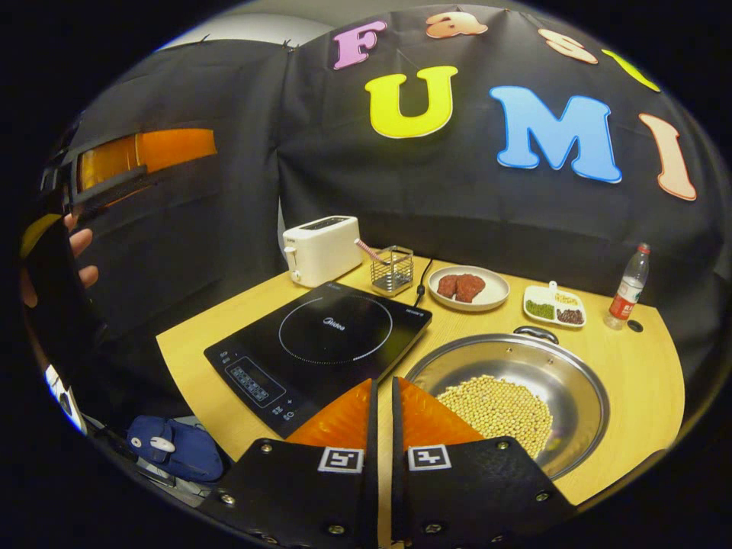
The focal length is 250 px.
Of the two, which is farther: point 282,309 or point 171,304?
point 171,304

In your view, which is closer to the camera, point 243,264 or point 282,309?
point 282,309

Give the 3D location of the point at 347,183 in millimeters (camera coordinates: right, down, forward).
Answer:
(-68, -363, 808)

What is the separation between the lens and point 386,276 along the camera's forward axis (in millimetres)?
647

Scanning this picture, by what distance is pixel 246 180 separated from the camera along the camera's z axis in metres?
0.86

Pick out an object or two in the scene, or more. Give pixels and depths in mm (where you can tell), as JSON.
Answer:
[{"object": "light wooden table", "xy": [645, 366]}, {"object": "induction cooktop", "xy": [321, 343], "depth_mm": 361}]

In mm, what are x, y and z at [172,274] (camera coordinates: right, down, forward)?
(-895, -9, 877)

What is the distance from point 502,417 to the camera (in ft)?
0.82

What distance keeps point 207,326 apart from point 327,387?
0.39m

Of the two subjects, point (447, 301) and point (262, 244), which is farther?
point (262, 244)

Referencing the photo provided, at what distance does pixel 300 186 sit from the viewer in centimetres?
85.5

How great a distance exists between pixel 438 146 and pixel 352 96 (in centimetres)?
37.3

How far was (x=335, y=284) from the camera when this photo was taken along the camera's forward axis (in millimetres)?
558

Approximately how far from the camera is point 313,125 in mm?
728

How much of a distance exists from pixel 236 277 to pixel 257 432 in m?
1.00

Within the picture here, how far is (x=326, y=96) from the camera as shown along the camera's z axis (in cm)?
65.8

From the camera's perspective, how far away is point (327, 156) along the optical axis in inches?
30.61

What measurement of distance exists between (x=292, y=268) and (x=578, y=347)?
0.71m
